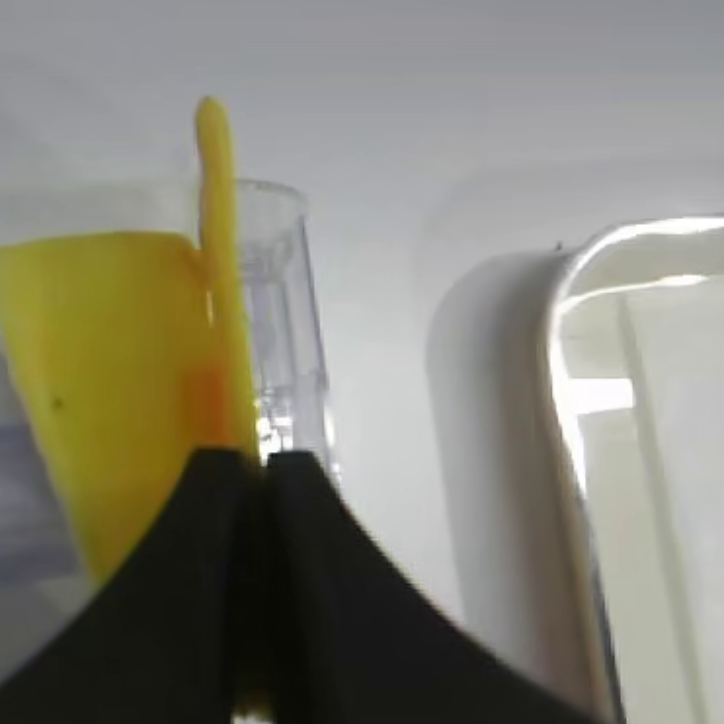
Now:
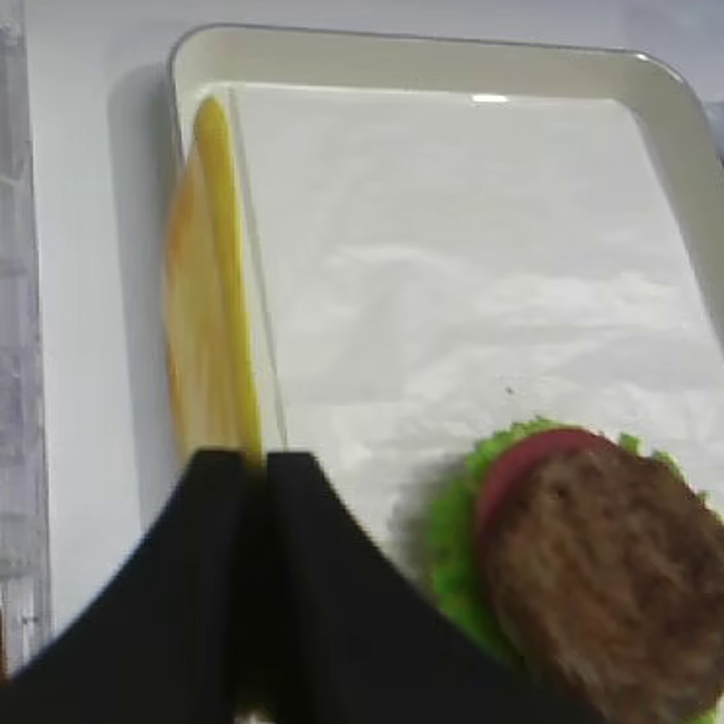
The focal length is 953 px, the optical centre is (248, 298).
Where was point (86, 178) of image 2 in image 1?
[412, 502]
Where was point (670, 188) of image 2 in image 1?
out of view
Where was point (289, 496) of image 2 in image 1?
on the gripper
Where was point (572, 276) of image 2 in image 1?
out of view
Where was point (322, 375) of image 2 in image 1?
out of view
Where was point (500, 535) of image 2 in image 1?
out of view
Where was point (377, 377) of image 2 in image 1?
out of view
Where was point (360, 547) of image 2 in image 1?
on the gripper
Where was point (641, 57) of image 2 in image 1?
out of view
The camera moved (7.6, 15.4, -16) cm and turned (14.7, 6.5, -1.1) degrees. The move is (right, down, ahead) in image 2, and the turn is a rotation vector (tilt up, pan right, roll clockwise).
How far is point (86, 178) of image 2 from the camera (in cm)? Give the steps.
In image 1: (412, 502)
Lens distortion: small
With the camera's turn undone = (412, 502) rotated by (-14.7, -6.5, 1.1) degrees = (305, 777)
Disparity in y = 777 − 178 = 599 px
Pixels from centre = 777 − 298 = 479 px
Depth = (focal length × move down − pixels from centre × move ahead) ÷ disparity = (953 × 15.4 − 479 × (-16)) ÷ 599 = (14676.2 − (-7664)) ÷ 599 = 22340.2 ÷ 599 = 37.3 cm
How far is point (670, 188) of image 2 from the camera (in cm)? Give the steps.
In image 1: out of view, so can't triangulate
Depth by eye ≈ 44.4 cm
